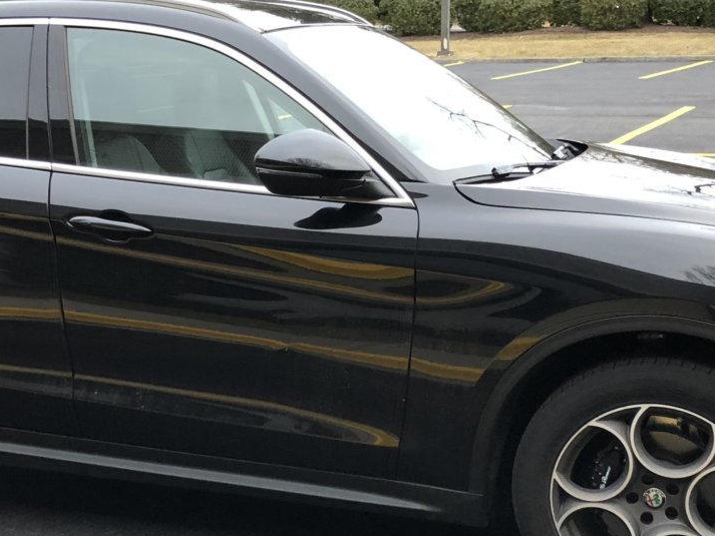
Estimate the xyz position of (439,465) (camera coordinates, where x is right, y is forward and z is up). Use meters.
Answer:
(0.23, 3.67, -0.55)

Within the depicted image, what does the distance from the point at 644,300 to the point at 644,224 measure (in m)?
0.23

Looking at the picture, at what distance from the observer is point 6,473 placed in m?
4.86

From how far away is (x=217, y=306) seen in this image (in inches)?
148

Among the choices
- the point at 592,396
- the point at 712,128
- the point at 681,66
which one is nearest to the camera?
the point at 592,396

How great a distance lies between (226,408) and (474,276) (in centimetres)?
84

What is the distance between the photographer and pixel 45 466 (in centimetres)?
410

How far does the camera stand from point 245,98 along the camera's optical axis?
12.8 ft

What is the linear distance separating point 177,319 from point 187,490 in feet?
2.07

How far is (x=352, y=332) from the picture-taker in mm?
3660

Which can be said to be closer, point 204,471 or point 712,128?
point 204,471

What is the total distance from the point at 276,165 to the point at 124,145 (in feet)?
1.98

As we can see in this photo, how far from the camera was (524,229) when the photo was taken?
11.7 ft

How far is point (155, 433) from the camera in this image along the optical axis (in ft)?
12.8

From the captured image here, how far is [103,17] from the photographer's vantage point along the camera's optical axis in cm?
404

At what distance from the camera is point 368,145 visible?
3756 millimetres

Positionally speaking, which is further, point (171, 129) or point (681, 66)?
point (681, 66)

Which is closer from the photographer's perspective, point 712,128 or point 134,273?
point 134,273

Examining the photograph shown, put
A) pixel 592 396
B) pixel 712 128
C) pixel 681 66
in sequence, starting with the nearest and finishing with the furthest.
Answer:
1. pixel 592 396
2. pixel 712 128
3. pixel 681 66

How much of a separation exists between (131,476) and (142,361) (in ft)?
1.27

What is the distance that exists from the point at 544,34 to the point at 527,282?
37.3m

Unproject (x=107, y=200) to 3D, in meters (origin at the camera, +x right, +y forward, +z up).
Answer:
(-0.74, 3.87, 0.20)

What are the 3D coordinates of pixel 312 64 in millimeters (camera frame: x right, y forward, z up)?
(-135, 3937, 597)
